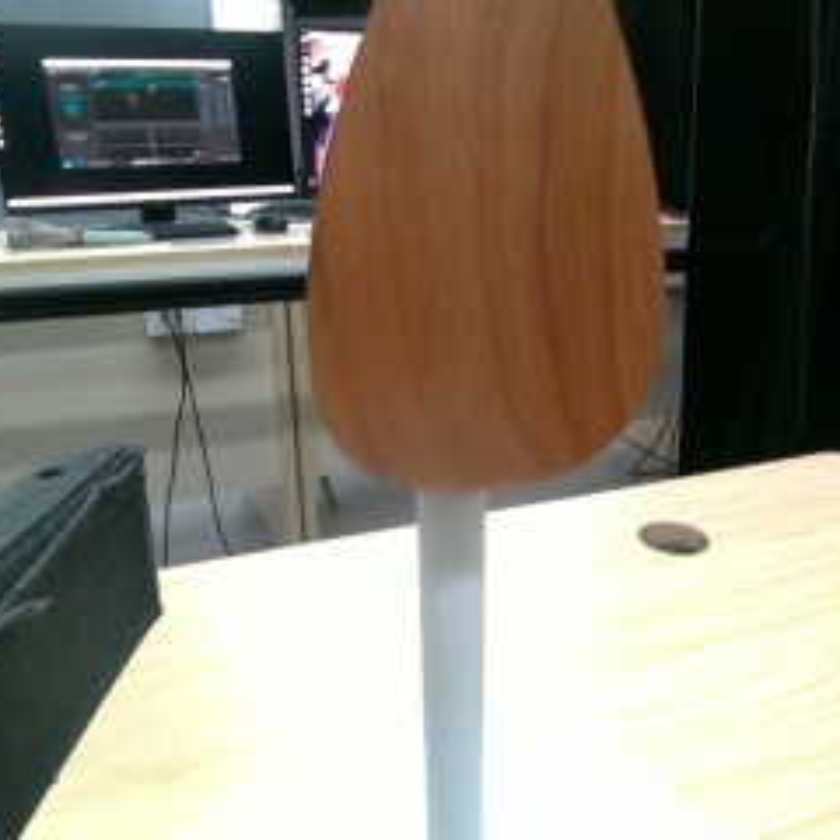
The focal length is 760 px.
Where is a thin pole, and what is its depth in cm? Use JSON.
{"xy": [449, 666], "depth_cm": 21.6}
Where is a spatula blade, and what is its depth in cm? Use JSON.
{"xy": [484, 264], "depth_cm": 15.0}
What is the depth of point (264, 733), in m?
0.37
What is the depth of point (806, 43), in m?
1.33
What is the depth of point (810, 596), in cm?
47.8
